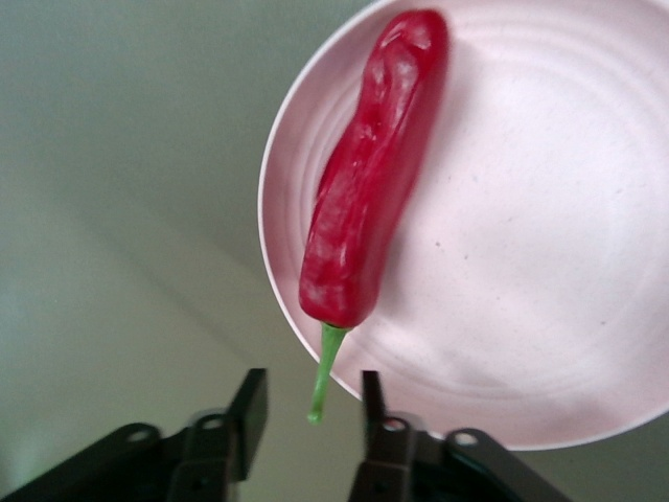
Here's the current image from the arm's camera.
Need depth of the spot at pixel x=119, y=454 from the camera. About 0.101 m
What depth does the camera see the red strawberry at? Not in the image
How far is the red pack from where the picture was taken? No red pack visible
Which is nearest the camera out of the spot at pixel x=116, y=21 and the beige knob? Not in frame
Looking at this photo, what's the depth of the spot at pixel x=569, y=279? About 0.169 m
